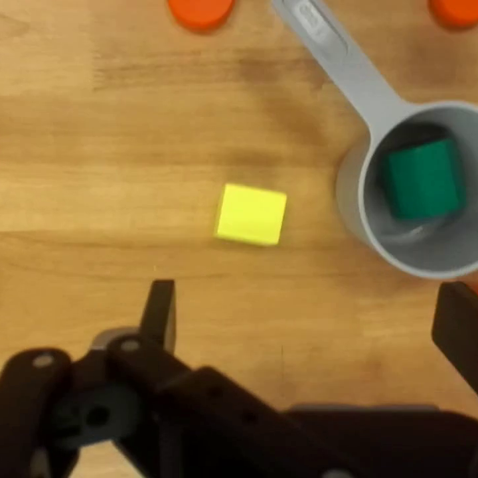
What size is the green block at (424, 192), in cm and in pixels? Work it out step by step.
Real size ≈ 4.0 cm
Endpoints: (416, 145), (430, 220)
Size in the image = √((430 - 416)² + (220 - 145)²) = 76 px
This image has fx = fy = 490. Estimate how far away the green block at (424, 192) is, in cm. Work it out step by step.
Depth = focal length × real size / size in the image = 490 × 4.0 / 76 = 25.8 cm
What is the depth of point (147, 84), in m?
0.274
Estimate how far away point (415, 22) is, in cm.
27.9
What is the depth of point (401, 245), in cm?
28.7
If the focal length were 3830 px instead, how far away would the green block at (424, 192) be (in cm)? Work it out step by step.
Depth = focal length × real size / size in the image = 3830 × 4.0 / 76 = 201.6 cm
